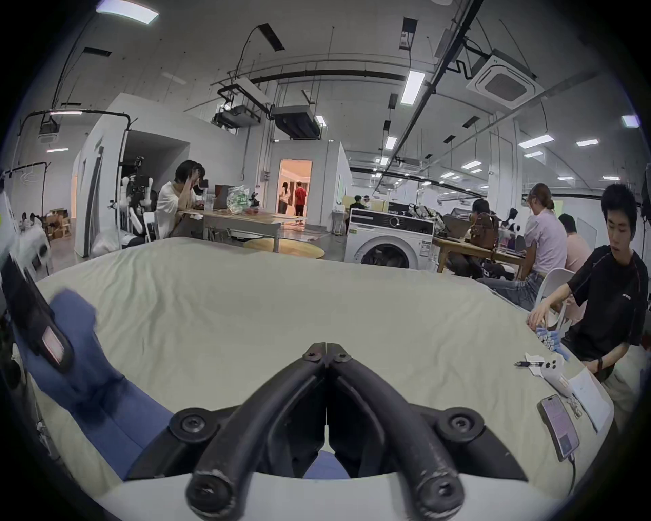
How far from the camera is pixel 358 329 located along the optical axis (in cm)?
41.0

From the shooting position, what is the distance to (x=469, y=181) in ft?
19.734

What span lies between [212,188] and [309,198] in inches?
119.94

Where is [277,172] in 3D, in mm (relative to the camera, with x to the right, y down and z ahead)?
(-1594, -2959, 5921)

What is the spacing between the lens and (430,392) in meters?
0.237

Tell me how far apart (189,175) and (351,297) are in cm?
157.0

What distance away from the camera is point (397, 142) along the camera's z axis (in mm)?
6223

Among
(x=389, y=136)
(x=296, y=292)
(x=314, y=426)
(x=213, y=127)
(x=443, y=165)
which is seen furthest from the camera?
(x=443, y=165)

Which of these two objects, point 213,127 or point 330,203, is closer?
point 213,127

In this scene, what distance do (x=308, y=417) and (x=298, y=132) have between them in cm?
643.9

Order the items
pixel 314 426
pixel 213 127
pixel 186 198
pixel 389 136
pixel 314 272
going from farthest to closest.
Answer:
1. pixel 389 136
2. pixel 213 127
3. pixel 186 198
4. pixel 314 272
5. pixel 314 426

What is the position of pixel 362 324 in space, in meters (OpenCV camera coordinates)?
(0.086, 0.150, 0.432)

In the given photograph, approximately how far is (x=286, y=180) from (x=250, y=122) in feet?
7.624

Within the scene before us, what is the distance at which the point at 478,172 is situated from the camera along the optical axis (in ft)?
17.854

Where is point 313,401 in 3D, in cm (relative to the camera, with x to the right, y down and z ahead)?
(-0.5, 5.9, 6.7)

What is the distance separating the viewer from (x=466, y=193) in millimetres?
6062

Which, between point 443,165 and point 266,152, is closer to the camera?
point 266,152

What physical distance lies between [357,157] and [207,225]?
713.4 cm

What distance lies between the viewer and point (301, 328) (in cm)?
39.3

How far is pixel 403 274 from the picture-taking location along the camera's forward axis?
34.53 inches

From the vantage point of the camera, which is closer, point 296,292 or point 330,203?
point 296,292

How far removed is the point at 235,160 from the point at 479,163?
836.7 cm

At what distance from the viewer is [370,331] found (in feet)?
1.332
